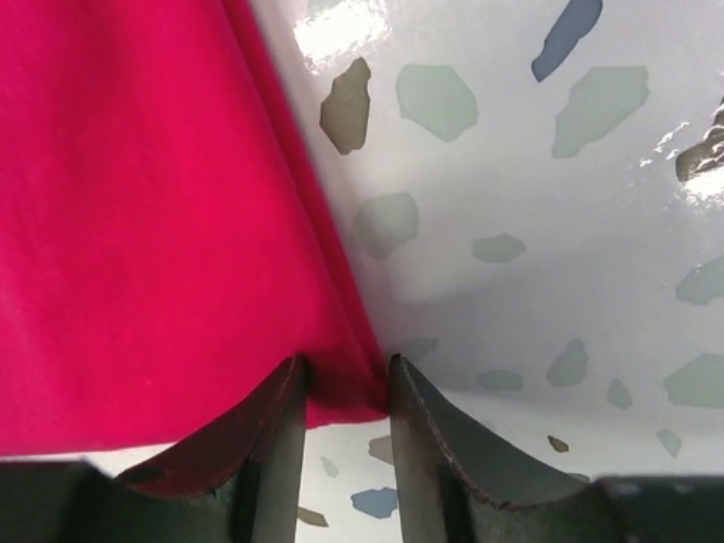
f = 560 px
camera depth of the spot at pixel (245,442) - 0.09 metres
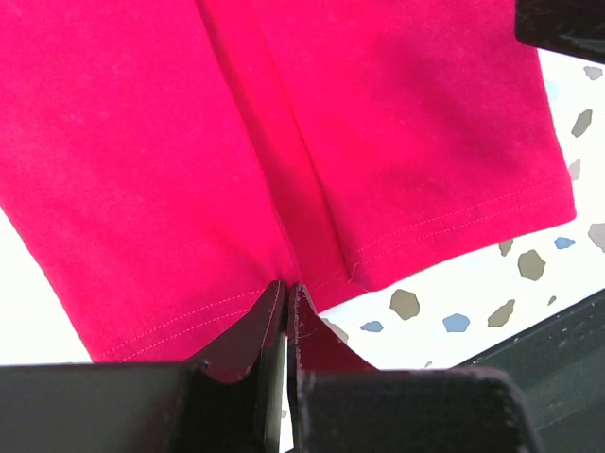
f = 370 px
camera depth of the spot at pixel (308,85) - 0.15 metres
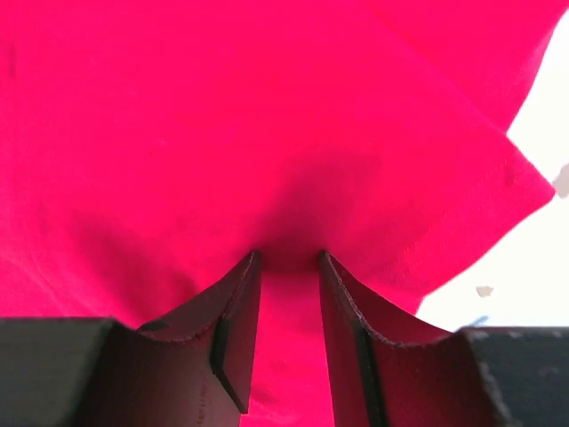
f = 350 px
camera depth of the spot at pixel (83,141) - 0.13 metres
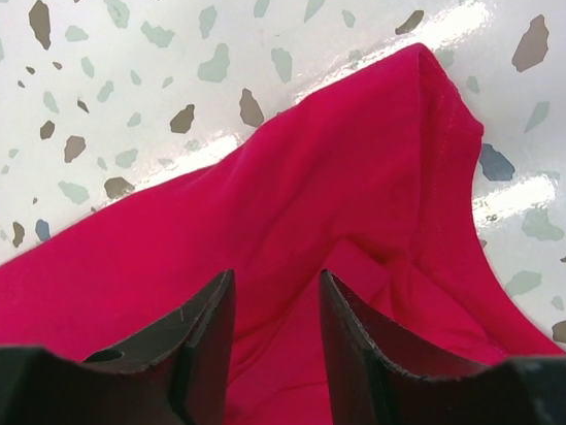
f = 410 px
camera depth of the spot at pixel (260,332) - 0.23 metres
